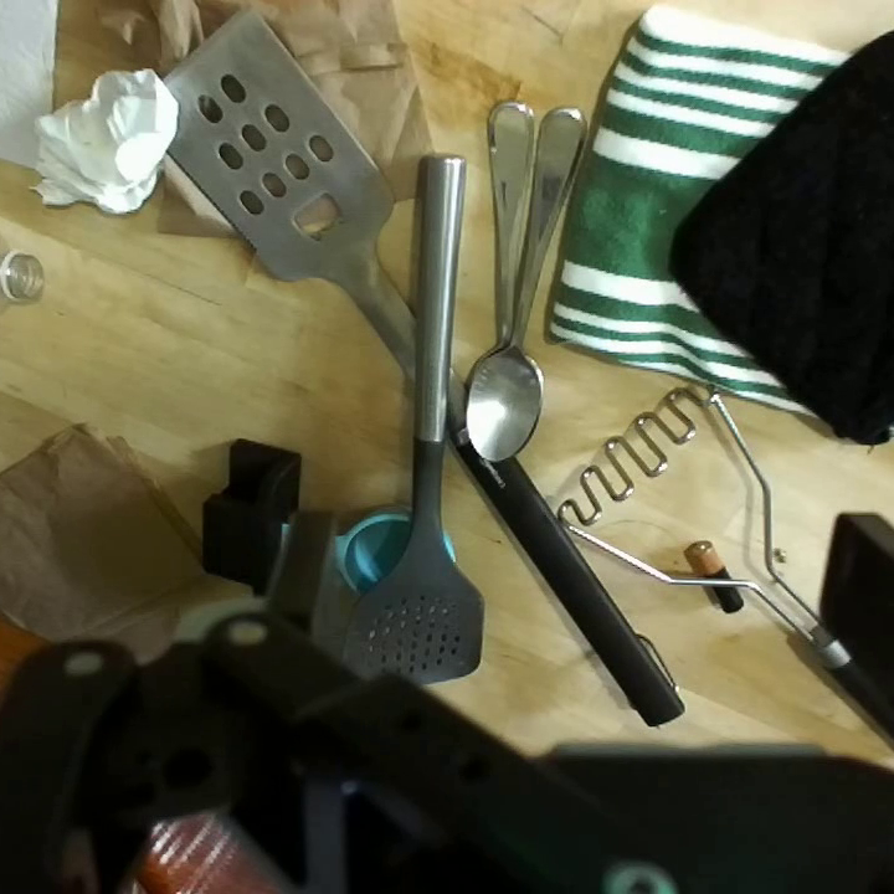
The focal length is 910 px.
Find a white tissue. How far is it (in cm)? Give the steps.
Position in the image: (109, 132)
Edges: (104, 210), (109, 72)
Apparent span = √((109 - 104)² + (210 - 72)²) = 138 px
Physical span ≈ 7.1 cm
Depth = focal length · physical span / apparent span = 910 · 7.1 / 138 = 46.8 cm
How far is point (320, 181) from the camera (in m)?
0.492
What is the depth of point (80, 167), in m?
0.486
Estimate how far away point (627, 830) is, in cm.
7.4
